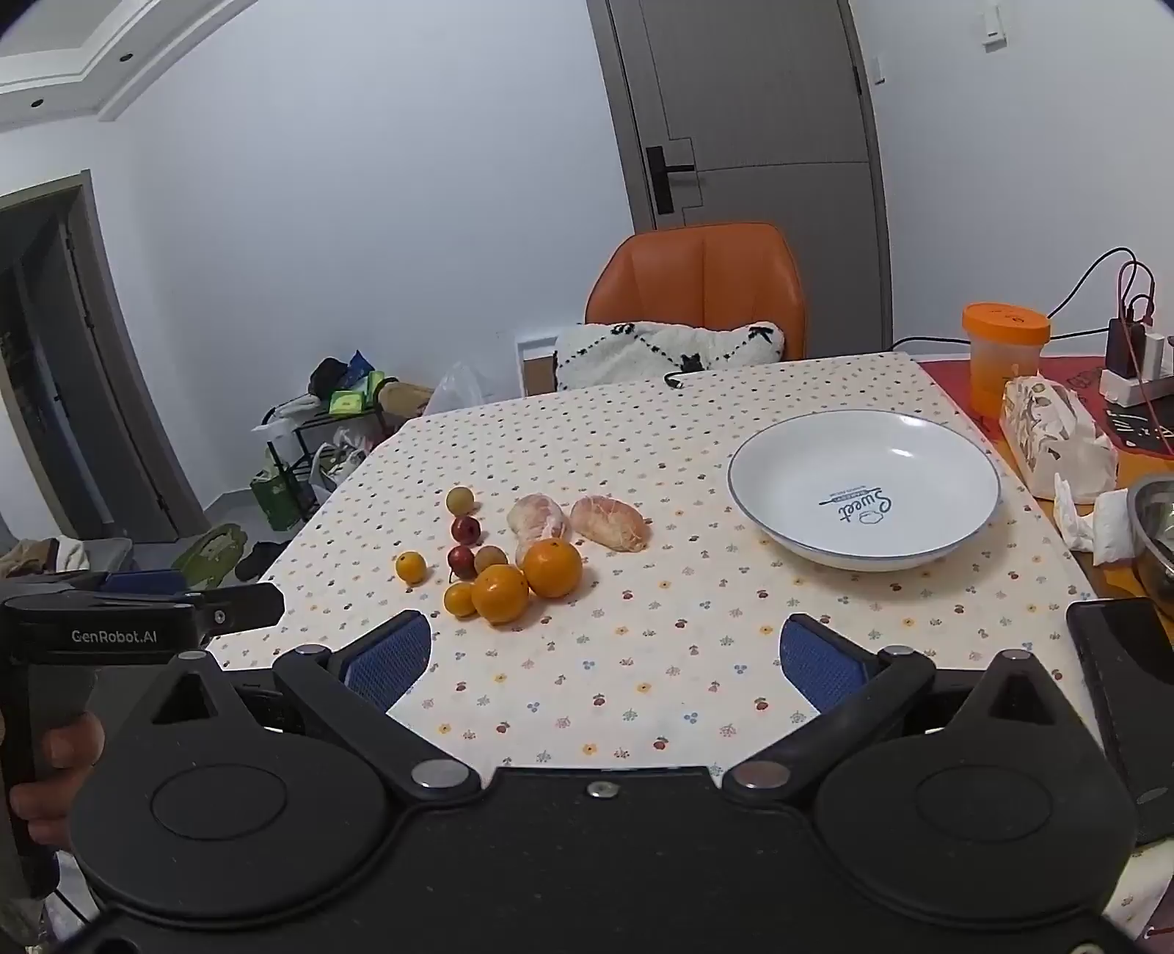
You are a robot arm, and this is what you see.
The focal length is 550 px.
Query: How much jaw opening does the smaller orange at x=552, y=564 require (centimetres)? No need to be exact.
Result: 4
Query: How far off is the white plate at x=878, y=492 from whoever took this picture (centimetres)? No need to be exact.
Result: 39
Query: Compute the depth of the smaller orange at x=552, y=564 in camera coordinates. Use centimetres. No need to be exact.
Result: 36
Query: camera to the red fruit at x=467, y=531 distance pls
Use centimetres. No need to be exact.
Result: 44
